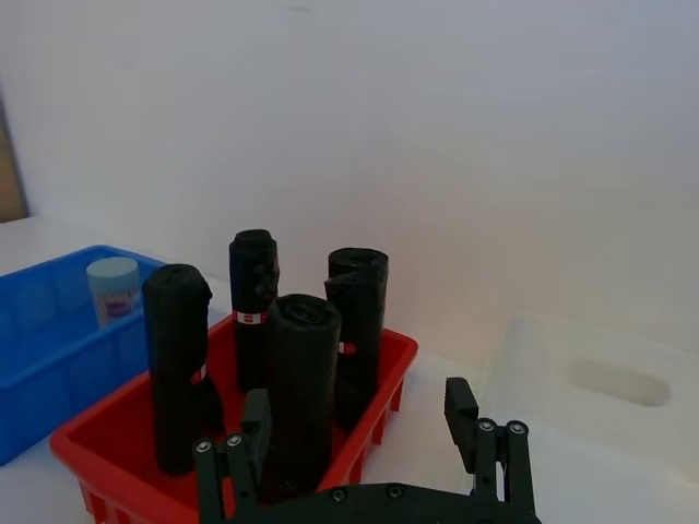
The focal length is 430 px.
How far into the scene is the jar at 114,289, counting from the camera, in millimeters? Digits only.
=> 448
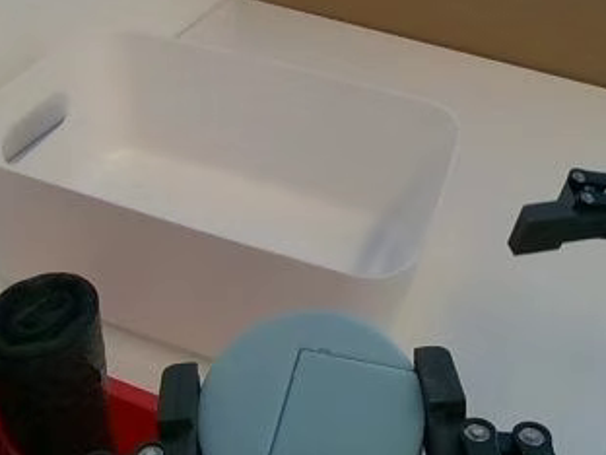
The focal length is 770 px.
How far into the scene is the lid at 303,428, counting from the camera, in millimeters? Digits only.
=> 173
